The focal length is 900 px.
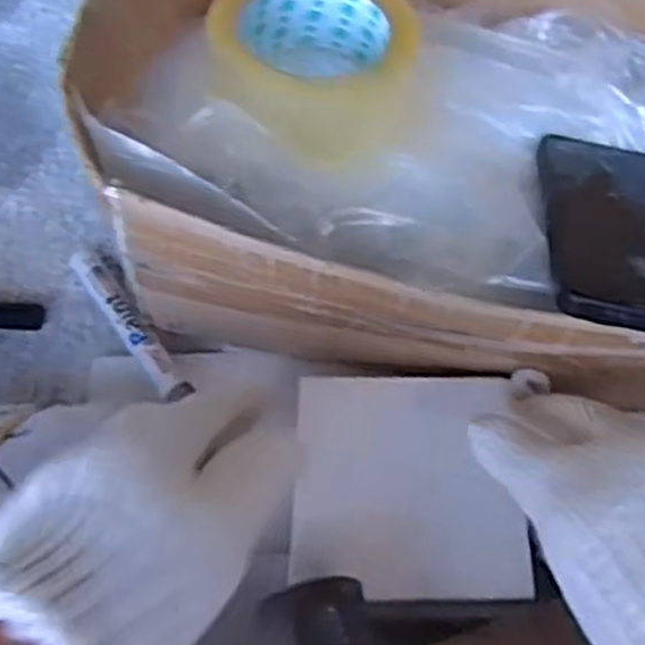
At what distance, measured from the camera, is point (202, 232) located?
0.380 m

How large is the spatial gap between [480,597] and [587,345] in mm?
112

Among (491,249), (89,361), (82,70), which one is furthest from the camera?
(89,361)

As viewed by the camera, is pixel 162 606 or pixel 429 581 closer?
pixel 162 606

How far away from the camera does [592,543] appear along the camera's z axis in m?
0.306

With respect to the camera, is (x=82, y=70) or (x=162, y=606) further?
(x=82, y=70)

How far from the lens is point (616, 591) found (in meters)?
0.295

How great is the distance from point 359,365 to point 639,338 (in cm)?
15.3

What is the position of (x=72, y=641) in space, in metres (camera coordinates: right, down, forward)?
(-0.064, 0.081, 0.245)

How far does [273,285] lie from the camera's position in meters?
0.396

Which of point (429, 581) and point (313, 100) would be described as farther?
point (313, 100)

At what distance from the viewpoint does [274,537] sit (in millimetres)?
391

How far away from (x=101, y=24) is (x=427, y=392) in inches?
9.44

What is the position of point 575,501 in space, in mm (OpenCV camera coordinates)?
(90, 63, 321)

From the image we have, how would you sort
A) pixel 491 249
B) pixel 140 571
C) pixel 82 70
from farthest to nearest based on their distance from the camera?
pixel 82 70
pixel 491 249
pixel 140 571

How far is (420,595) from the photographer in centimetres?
37.6

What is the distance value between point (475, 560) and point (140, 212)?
0.202 metres

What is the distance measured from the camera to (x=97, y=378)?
1.528ft

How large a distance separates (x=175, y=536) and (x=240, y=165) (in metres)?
0.214

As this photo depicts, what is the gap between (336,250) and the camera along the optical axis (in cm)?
43.2

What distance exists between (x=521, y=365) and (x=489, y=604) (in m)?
0.106

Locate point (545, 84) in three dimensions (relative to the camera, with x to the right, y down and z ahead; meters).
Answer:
(0.123, -0.131, 0.479)

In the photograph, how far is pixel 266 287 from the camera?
0.398 meters
